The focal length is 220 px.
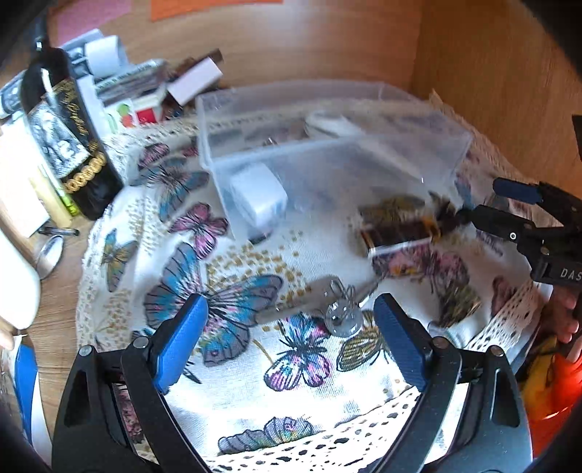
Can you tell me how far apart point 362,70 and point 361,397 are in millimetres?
504

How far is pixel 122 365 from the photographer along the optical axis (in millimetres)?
49

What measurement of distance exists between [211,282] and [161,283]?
0.130 feet

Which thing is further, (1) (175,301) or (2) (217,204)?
(2) (217,204)

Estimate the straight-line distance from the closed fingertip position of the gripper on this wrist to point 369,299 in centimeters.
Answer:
5.3

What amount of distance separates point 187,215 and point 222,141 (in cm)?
13.2

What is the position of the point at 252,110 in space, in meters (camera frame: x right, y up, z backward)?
(-0.053, 0.173, -0.271)

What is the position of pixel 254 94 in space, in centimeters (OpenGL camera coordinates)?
(-4.4, 16.8, -22.5)

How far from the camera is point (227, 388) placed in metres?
0.100

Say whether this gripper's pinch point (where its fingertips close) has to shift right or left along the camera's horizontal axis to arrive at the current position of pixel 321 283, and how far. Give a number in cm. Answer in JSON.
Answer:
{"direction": "right", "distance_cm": 2.0}

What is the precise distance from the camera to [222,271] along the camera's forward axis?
147mm

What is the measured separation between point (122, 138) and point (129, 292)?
194mm

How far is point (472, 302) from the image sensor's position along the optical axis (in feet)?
0.342

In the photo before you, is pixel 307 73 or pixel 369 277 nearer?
pixel 369 277

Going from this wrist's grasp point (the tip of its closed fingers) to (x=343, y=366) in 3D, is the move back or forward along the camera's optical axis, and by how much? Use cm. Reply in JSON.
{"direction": "back", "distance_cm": 2.0}

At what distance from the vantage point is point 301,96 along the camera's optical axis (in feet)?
0.859

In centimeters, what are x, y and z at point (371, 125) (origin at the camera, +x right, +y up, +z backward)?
(12.4, 17.1, -30.2)

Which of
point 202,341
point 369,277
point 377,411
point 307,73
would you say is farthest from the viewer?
point 307,73

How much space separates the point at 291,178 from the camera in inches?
5.38

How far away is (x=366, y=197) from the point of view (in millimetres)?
194

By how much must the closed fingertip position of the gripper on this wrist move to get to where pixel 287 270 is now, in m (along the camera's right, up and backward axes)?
(-0.003, 0.011, -0.019)

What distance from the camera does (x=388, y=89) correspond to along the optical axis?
243mm

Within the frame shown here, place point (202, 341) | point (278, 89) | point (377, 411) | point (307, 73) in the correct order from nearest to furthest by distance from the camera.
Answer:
1. point (377, 411)
2. point (202, 341)
3. point (278, 89)
4. point (307, 73)

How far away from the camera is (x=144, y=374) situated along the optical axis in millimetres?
49

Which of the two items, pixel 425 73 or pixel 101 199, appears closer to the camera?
pixel 101 199

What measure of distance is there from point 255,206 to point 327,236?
0.059m

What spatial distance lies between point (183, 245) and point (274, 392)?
0.406ft
